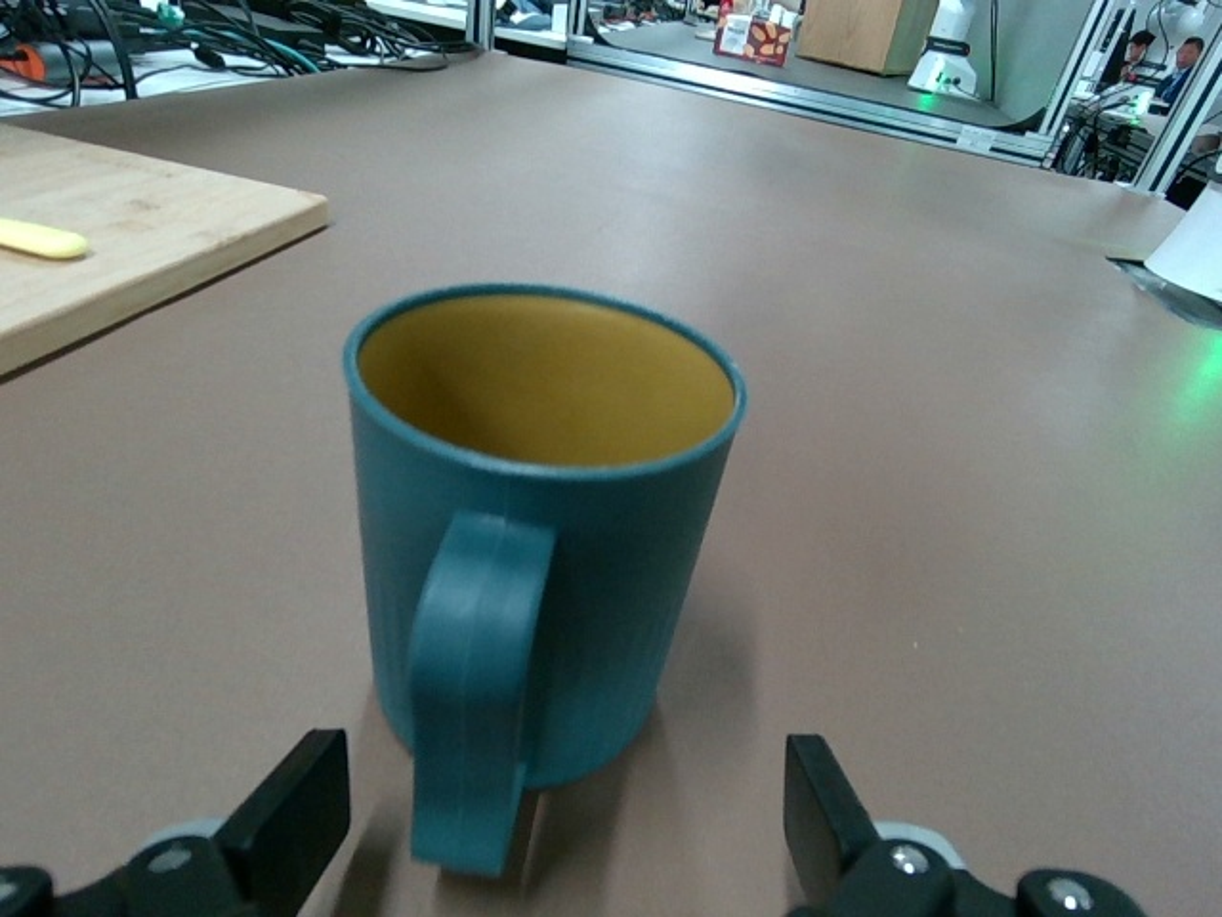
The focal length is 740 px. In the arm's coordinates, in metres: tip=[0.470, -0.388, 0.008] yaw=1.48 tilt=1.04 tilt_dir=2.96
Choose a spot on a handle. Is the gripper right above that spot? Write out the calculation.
Handle: pixel (472, 631)
Spot straight below the gripper: (570, 746)
Gap right in the picture ≈ -0.020 m
Gap up in the picture ≈ -0.023 m, after correcting for the viewing angle (in raw pixels, the point is above the landing spot)
Picture right, in the arm's axes = (cos(yaw), sin(yaw)) = (cos(1.48), sin(1.48)) = (0.091, 0.996)
Picture up, in the arm's axes = (-sin(yaw), cos(yaw)) = (-0.996, 0.091)
Move = gap right × picture right + gap up × picture up = -0.020 × (0.091, 0.996) + (-0.023) × (-0.996, 0.091) = (0.021, -0.022) m
Goal = tip + move = (0.470, -0.388) + (0.021, -0.022) = (0.491, -0.410) m
Distance to move = √(0.021² + (-0.022)²) = 0.030 m
Lined up (within 0.02 m)? 0.030 ≥ 0.02, so no
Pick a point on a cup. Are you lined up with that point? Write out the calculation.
Cup: pixel (545, 428)
Spot straight below the gripper: (570, 746)
Gap right in the picture ≈ -0.013 m
Gap up in the picture ≈ 0.069 m
Picture right, in the arm's axes = (cos(yaw), sin(yaw)) = (cos(1.48), sin(1.48)) = (0.091, 0.996)
Picture up, in the arm's axes = (-sin(yaw), cos(yaw)) = (-0.996, 0.091)
Move = gap right × picture right + gap up × picture up = -0.013 × (0.091, 0.996) + 0.069 × (-0.996, 0.091) = (-0.070, -0.007) m
Goal = tip + move = (0.470, -0.388) + (-0.070, -0.007) = (0.400, -0.395) m
Distance to move = √((-0.070)² + (-0.007)²) = 0.070 m
Lined up (within 0.02 m)? 0.070 ≥ 0.02, so no
